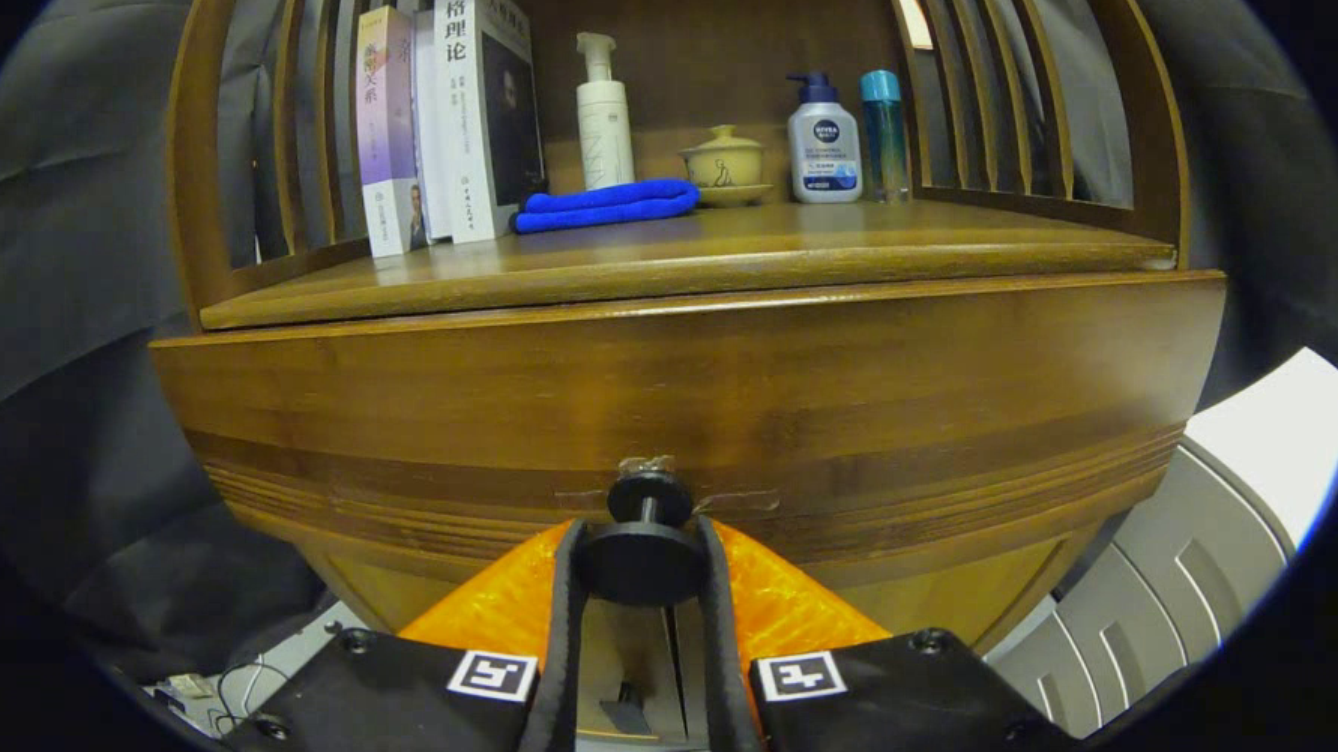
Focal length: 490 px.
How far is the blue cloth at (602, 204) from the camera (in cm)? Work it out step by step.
True size ≈ 13.6 cm
Edges: (514, 216), (699, 193)
Size in the image = √((699 − 514)² + (216 − 193)²) = 186 px
Depth = focal length × true size / size in the image = 490 × 13.6 / 186 = 35.8 cm
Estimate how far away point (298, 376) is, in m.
0.17
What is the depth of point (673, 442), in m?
0.16
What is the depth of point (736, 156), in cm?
38.5
